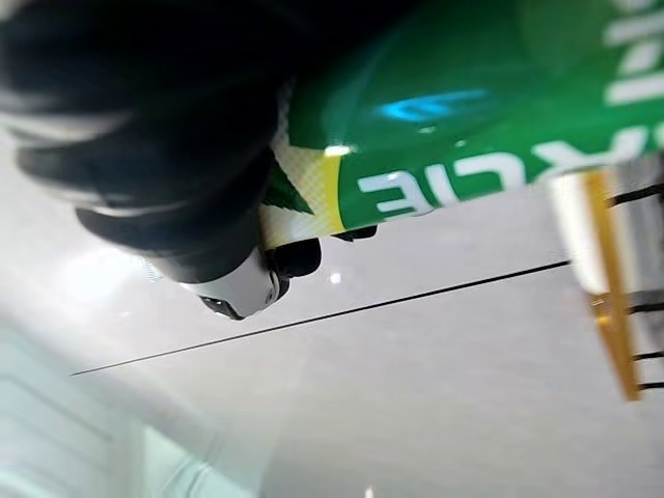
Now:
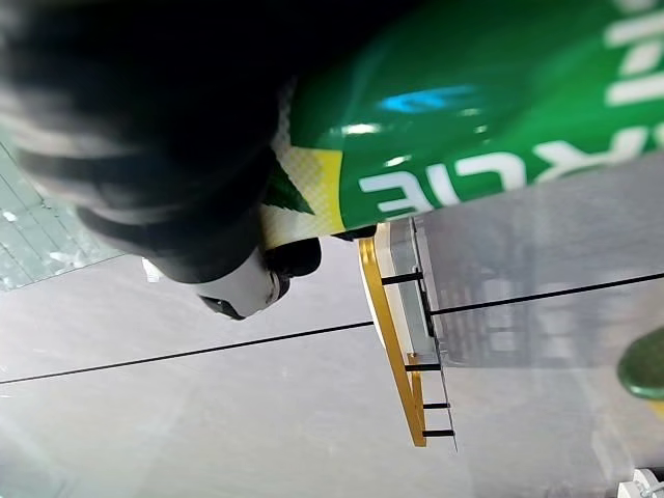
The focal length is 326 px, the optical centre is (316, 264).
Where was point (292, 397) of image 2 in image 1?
[430, 354]
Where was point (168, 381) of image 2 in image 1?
[304, 341]
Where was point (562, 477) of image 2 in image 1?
out of view
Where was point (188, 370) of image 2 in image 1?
[323, 331]
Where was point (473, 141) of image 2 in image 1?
on the gripper
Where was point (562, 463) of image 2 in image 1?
out of view
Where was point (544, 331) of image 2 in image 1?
out of view
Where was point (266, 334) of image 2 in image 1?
[402, 290]
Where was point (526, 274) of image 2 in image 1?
out of view
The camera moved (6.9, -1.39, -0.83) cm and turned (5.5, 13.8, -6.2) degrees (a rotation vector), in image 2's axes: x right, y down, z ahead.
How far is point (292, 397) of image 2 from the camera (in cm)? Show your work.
In image 1: (430, 354)
Lens distortion: small
With the camera's turn undone = (430, 354) rotated by (-5.5, -13.8, 6.2) degrees = (338, 391)
Disparity in x = 338 − 292 = 46 px
Pixels from centre = 338 − 316 = 22 px
Depth = (focal length × move right − pixels from centre × move ahead) ÷ disparity = (326 × 6.9 − 22 × (-0.83)) ÷ 46 = (2249.4 − (-18.26)) ÷ 46 = 2267.66 ÷ 46 = 49.3 cm
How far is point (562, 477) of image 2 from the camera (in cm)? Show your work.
In image 1: out of view, so can't triangulate
Depth ≈ 51.6 cm
